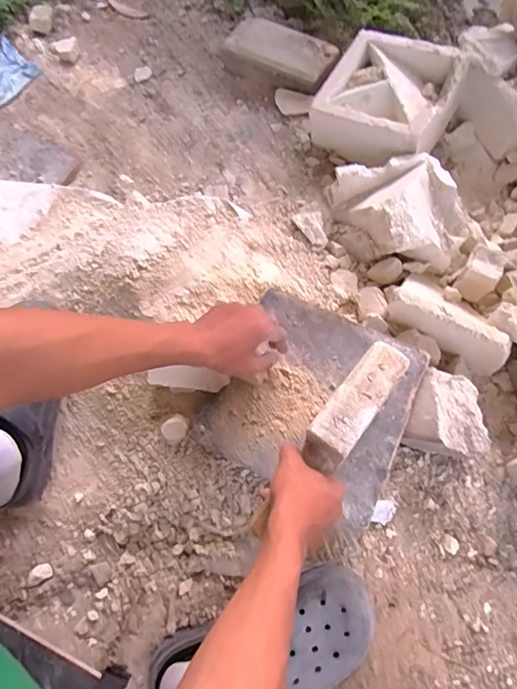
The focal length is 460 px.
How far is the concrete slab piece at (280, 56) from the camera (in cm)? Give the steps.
Edge pixels: (225, 38), (327, 76)
Actual span ≈ 21.6 cm
Span in the image = √((327 − 225)² + (76 − 38)²) = 109 px
Depth = focal length × actual span ÷ span in the image = 460 × 21.6 ÷ 109 = 91.2 cm
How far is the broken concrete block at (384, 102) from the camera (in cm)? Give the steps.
Edge pixels: (322, 83), (451, 118)
Actual span ≈ 23.7 cm
Span in the image = √((451 − 322)² + (118 − 83)²) = 134 px
Depth = focal length × actual span ÷ span in the image = 460 × 23.7 ÷ 134 = 81.4 cm
